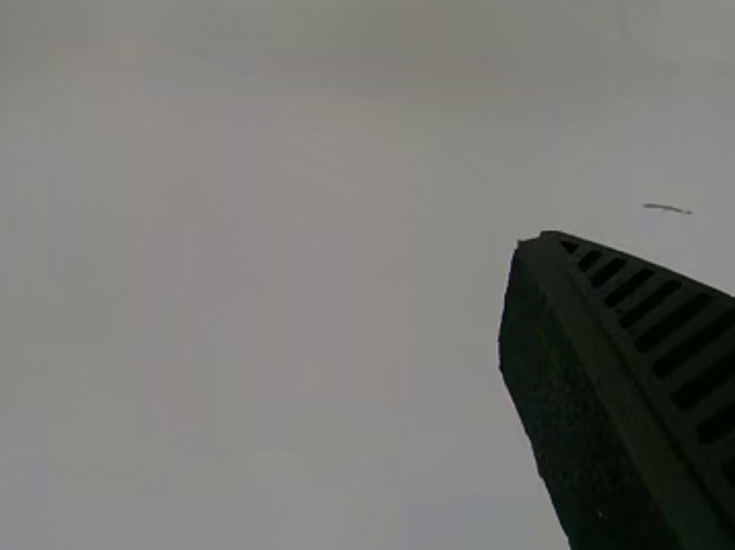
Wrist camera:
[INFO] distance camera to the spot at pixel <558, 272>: 106 mm
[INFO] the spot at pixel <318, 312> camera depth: 332 mm
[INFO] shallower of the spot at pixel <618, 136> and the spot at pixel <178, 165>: the spot at pixel <178, 165>
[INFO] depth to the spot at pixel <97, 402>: 307 mm
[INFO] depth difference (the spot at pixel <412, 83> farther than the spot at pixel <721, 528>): 277 mm
